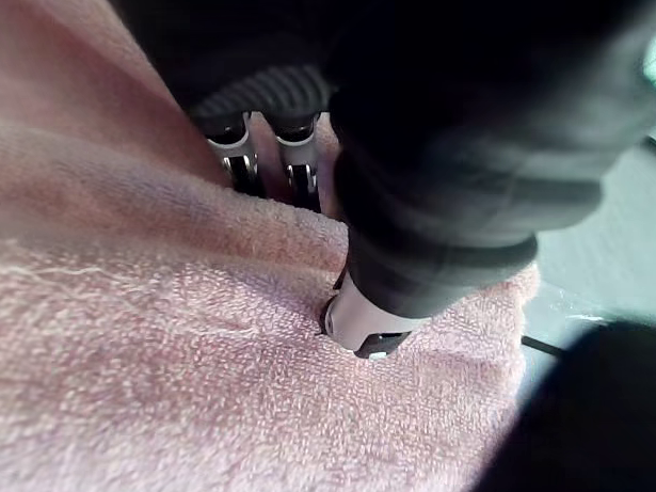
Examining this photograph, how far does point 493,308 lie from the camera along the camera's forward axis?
0.14m

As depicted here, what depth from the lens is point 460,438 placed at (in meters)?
0.12

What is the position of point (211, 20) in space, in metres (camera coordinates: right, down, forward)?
(-0.023, -0.045, 0.066)

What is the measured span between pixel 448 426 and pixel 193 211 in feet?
0.42

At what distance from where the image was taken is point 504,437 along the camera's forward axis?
129 mm

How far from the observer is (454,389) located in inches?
5.12

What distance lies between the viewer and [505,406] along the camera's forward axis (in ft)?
0.45

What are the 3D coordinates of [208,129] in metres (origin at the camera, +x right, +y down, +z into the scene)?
(-0.039, -0.038, 0.108)

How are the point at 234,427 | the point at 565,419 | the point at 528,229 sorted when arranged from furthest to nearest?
the point at 565,419
the point at 234,427
the point at 528,229

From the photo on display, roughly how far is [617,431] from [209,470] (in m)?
0.14

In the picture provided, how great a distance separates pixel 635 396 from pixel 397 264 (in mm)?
135

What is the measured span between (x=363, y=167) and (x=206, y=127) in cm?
6.8

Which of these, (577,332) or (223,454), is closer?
(223,454)

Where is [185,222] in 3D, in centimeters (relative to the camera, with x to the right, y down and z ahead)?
(-5.3, -0.9, 12.0)

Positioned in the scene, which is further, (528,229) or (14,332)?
(14,332)

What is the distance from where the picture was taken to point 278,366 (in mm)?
96

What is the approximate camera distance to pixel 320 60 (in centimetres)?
6.8

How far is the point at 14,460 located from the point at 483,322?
0.17 metres

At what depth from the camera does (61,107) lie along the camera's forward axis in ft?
0.46

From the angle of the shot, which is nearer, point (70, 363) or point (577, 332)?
point (70, 363)

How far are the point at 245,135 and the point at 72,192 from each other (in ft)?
0.22

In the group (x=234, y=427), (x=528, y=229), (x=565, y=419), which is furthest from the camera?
(x=565, y=419)

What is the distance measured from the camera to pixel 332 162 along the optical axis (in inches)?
5.66
